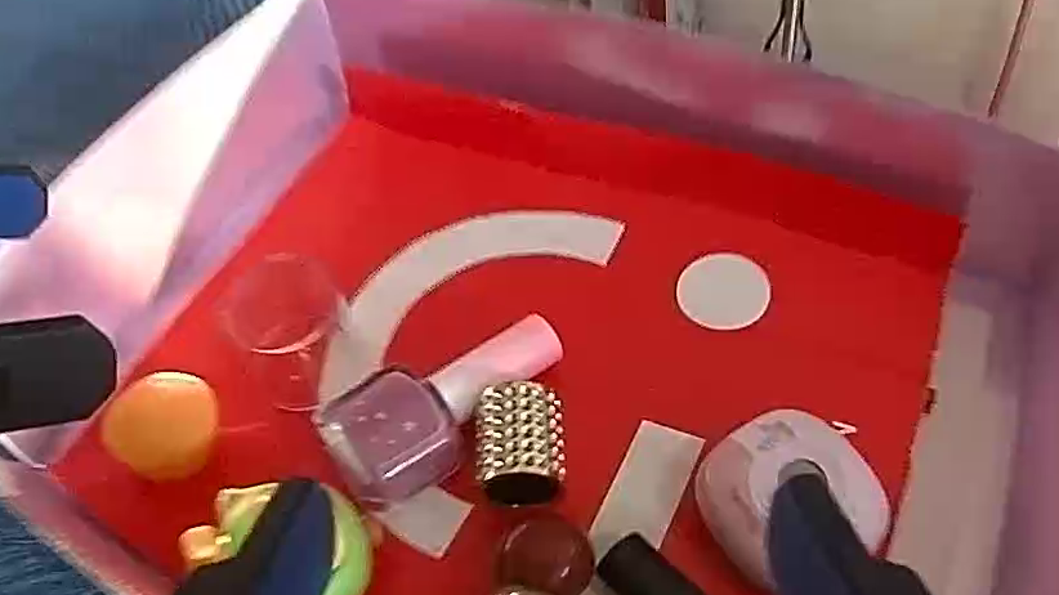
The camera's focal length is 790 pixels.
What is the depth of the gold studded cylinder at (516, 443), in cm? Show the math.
Real size ~ 2.4 cm
Opposite edges: (476, 443), (563, 443)
Size in pixels = 563 - 476 = 87 px
Distance = focal length * real size / size in pixels = 790 * 2.4 / 87 = 21.8 cm
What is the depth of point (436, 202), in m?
0.305
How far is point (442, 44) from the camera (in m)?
0.302
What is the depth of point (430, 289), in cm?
27.9
